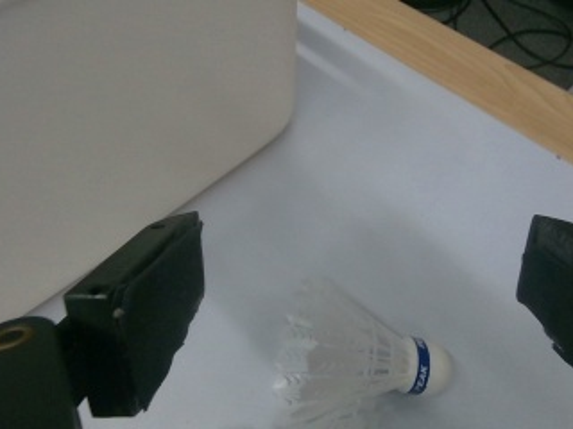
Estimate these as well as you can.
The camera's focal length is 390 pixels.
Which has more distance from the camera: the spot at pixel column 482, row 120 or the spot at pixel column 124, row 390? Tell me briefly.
The spot at pixel column 482, row 120 sits farther back.
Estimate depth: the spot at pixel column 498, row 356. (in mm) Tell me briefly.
The spot at pixel column 498, row 356 sits about 194 mm away.
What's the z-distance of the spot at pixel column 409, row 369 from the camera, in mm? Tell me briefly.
Depth: 182 mm.
